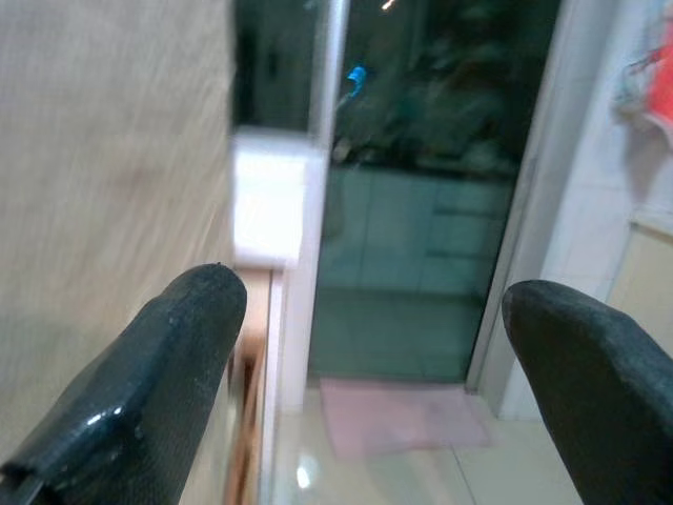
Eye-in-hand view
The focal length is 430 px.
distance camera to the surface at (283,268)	65.2 cm
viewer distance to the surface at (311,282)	111.8 cm
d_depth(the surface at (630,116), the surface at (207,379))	92.2 cm
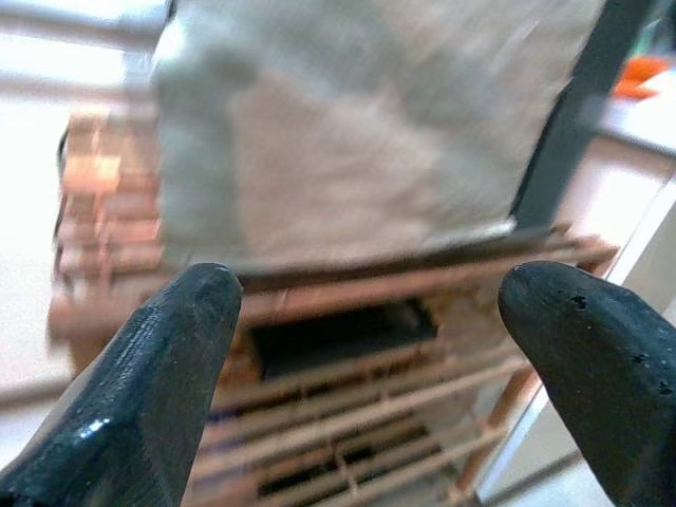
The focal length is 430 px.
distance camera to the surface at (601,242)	54.0 cm
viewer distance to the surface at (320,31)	24.0 cm
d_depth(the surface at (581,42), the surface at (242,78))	10.2 cm
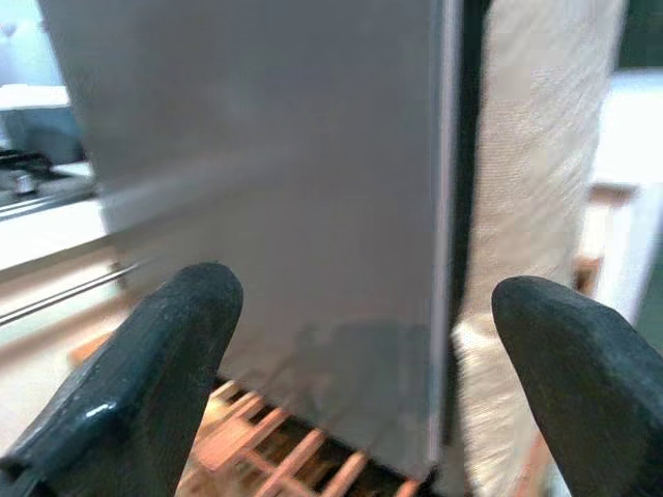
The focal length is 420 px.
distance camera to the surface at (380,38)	18.0 cm
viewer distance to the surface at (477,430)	26.0 cm
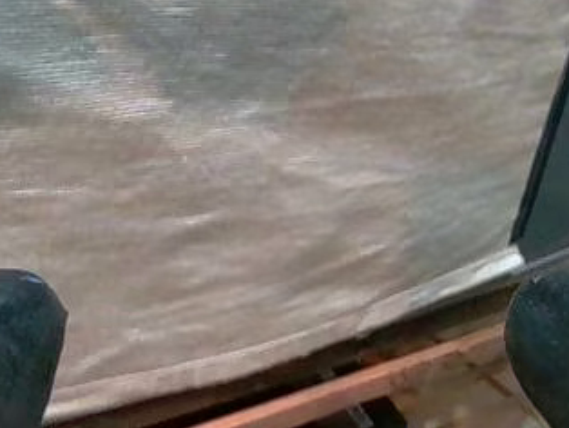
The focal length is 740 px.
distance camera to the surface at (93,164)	23.2 cm
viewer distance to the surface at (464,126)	33.2 cm
